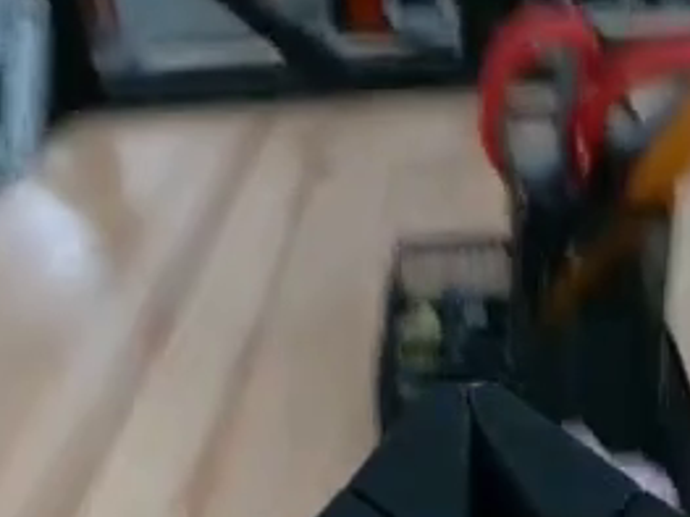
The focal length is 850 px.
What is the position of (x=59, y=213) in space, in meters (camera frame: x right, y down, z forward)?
(-0.183, -0.028, 0.557)

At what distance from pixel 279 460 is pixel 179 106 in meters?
0.451

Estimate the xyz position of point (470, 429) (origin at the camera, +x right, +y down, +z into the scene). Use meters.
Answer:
(0.013, 0.018, 0.089)

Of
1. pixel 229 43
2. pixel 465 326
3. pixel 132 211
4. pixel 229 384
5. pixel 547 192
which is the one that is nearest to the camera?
pixel 547 192

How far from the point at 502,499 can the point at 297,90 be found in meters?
0.649

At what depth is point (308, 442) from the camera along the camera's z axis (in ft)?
1.103

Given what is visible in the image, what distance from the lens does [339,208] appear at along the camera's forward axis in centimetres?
51.5

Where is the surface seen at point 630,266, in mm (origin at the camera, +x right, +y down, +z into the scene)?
(95, 3, 281)

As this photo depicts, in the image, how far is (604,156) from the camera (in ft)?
0.884

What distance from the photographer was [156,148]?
25.08 inches

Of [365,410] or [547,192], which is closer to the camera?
[547,192]

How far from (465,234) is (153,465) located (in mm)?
218

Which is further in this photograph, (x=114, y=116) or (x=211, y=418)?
(x=114, y=116)

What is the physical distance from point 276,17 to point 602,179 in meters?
0.474

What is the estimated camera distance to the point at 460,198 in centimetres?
51.1

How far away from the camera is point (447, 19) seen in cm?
74.5

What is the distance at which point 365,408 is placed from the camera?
13.78 inches

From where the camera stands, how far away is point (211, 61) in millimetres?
745

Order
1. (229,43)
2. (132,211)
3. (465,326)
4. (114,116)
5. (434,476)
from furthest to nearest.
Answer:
1. (229,43)
2. (114,116)
3. (132,211)
4. (465,326)
5. (434,476)

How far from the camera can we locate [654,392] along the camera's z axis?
11.26 inches

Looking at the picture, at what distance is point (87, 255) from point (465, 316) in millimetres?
253

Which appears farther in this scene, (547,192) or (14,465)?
(14,465)

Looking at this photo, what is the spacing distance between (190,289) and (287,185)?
128mm
